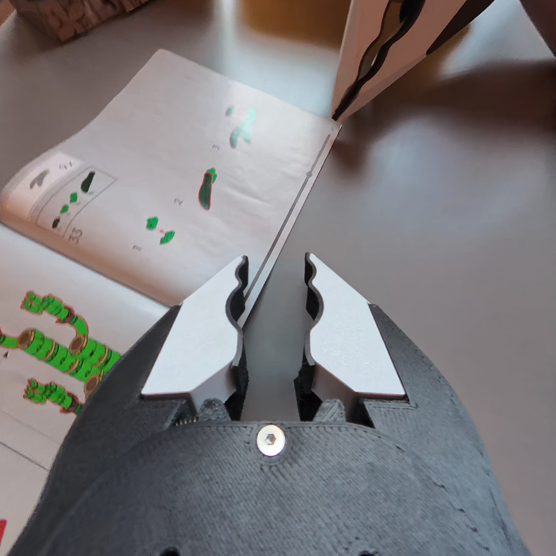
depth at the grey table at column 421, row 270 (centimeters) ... 17
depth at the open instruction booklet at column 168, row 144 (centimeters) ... 18
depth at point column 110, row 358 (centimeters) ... 13
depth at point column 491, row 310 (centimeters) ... 16
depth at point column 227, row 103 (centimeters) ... 20
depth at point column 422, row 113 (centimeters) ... 21
